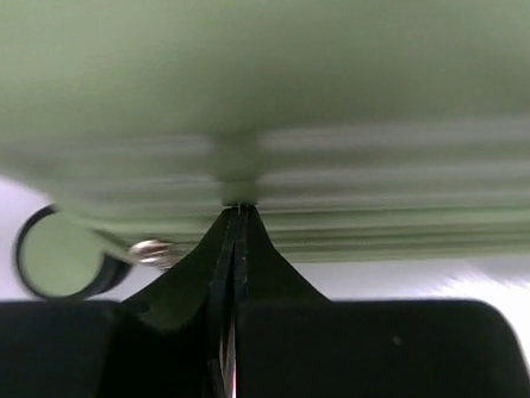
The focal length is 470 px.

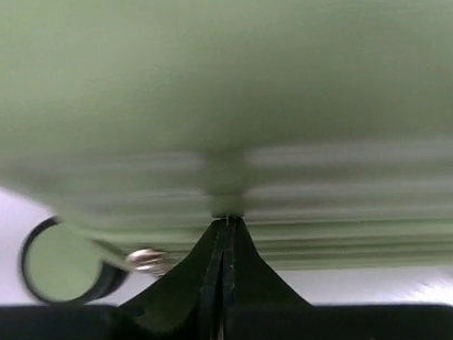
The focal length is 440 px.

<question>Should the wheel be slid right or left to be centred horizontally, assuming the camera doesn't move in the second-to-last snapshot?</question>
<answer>right</answer>
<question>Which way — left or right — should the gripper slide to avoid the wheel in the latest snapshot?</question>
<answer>right</answer>
